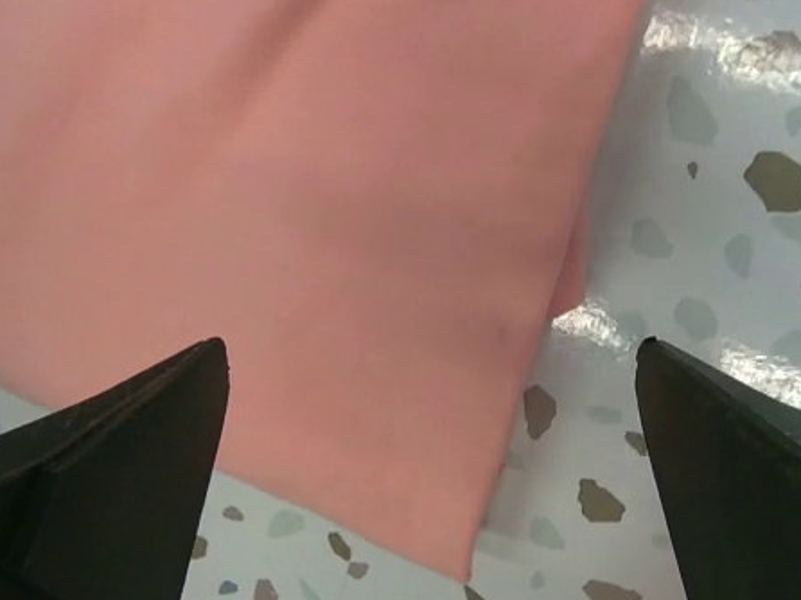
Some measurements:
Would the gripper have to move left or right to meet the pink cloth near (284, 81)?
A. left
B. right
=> A
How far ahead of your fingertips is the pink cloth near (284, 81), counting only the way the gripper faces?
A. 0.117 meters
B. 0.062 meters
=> A
